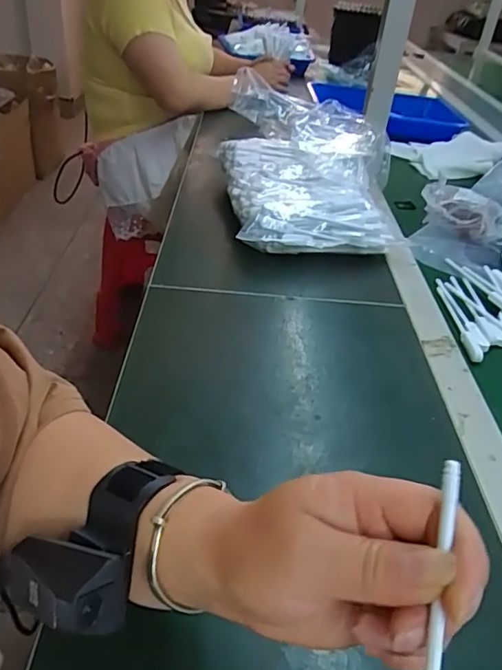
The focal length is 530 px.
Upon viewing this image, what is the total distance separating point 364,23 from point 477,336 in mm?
1624

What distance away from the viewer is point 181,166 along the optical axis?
1.322 meters

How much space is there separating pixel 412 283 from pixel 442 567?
518 millimetres

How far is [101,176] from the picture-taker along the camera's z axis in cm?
140.0

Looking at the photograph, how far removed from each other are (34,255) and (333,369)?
1890 millimetres

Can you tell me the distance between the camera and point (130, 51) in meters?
1.214

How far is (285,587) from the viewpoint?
20.2 cm

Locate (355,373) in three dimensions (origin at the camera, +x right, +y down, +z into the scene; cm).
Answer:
(10.1, 3.6, 51.1)

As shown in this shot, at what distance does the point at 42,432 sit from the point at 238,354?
23.4 centimetres

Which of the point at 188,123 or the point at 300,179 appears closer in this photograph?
the point at 300,179

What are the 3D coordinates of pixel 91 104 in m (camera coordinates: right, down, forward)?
(-0.418, -0.605, 1.362)

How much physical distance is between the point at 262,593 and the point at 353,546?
0.040 metres

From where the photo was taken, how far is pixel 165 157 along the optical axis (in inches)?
52.51

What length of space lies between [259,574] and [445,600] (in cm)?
6.8

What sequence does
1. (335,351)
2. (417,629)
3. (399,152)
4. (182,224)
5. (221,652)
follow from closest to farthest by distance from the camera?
(417,629), (221,652), (335,351), (182,224), (399,152)

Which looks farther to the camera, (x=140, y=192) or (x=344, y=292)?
(x=140, y=192)

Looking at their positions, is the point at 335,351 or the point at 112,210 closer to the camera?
the point at 335,351

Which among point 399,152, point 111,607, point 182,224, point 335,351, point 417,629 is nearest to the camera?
point 417,629

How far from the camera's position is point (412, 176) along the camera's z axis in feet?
3.391

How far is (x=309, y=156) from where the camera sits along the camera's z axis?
785 millimetres

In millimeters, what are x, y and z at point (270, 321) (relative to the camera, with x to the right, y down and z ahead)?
(21, -15, 562)

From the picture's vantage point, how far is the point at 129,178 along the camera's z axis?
1.369 m

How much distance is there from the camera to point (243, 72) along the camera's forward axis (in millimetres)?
1142
